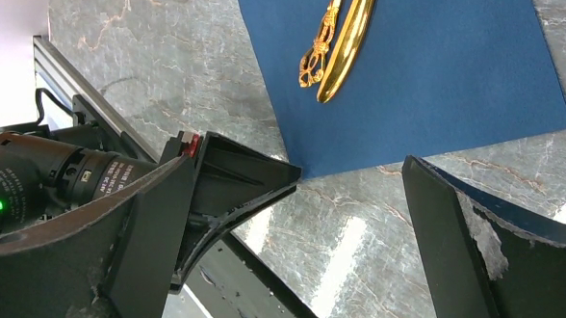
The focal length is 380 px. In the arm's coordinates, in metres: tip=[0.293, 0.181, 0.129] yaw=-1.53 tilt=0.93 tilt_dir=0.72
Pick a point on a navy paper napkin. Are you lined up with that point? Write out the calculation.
Navy paper napkin: pixel (452, 73)
Where the gripper would land if lowered vertically: (418, 118)
Error right in the image ≈ 0.019 m
Error up in the image ≈ 0.029 m
Image right, in the arm's axes = (cos(yaw), sin(yaw)) = (cos(-1.53), sin(-1.53)) = (0.041, -0.999)
Image up, in the arm's axes = (-sin(yaw), cos(yaw)) = (0.999, 0.041)
Move = error right * image right + error up * image up = 0.019 * (0.041, -0.999) + 0.029 * (0.999, 0.041) = (0.030, -0.018) m
Goal = tip + move = (0.293, 0.181) + (0.030, -0.018) = (0.323, 0.163) m
Distance to move = sqrt(0.030^2 + (-0.018)^2) = 0.035 m
Lined up (within 0.02 m)? 0.035 >= 0.02, so no
